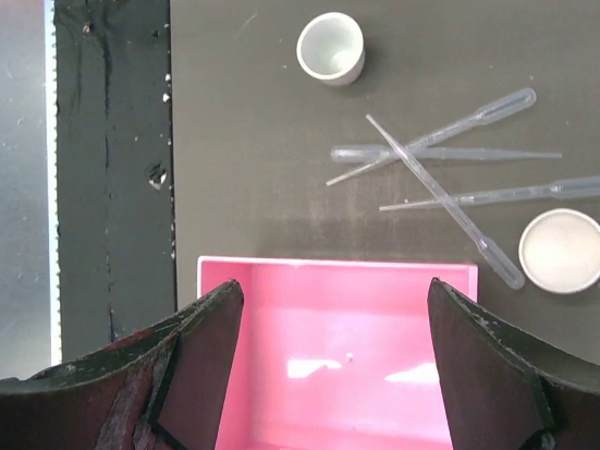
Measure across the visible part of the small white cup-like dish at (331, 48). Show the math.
Real span ≈ 4.7 cm
Edge pixels: (296, 49), (364, 49)
Span in pixels = 364 − 296 = 68 px
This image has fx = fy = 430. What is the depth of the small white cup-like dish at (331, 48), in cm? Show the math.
Distance = focal length × real span ÷ span in pixels = 430 × 4.7 ÷ 68 = 29.7 cm
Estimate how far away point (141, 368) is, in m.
0.077
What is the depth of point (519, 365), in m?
0.080
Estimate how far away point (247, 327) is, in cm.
32.7
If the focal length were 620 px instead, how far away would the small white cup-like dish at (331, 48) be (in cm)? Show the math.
Distance = focal length × real span ÷ span in pixels = 620 × 4.7 ÷ 68 = 42.9 cm
